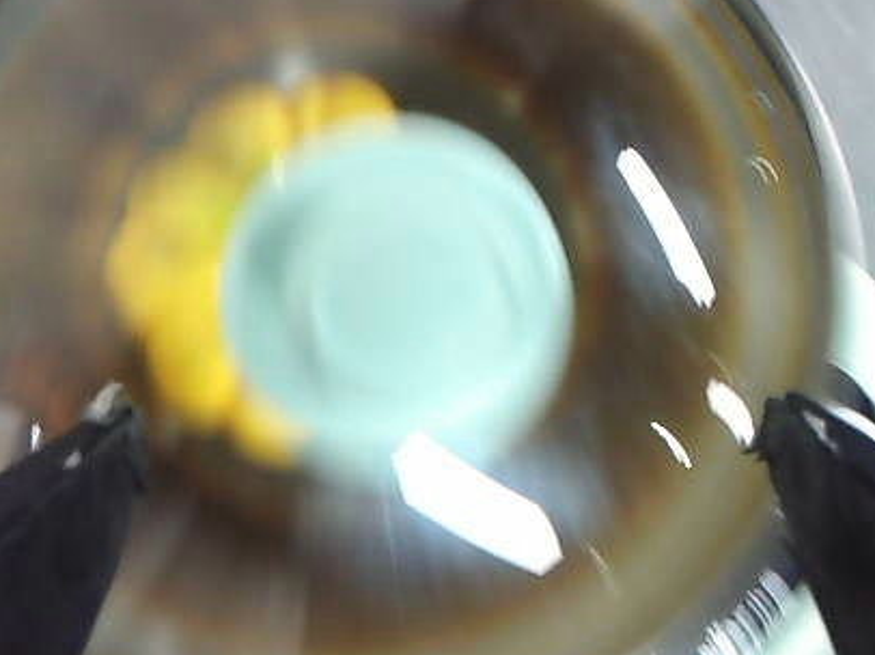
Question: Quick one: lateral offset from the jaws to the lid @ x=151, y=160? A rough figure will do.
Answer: Left by 5 centimetres.

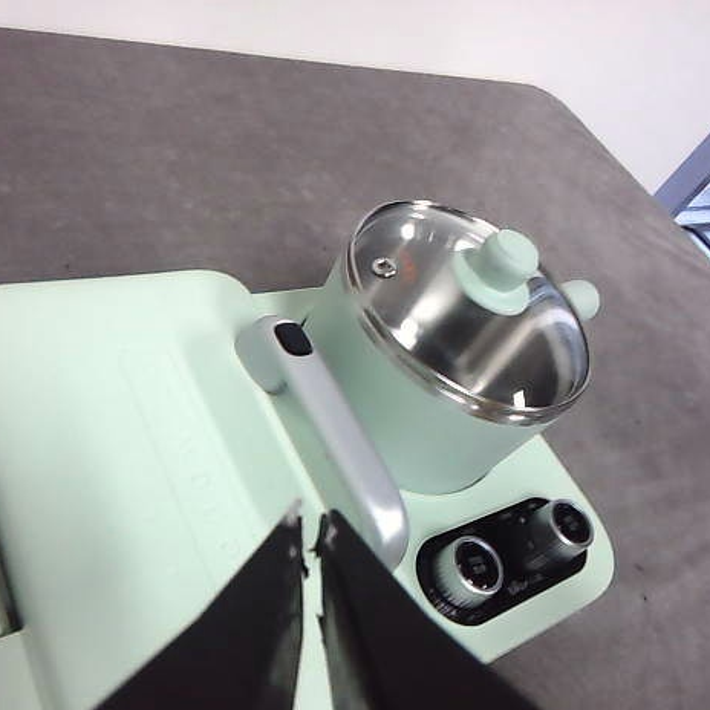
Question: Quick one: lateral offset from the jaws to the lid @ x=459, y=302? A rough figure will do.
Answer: Right by 8 centimetres.

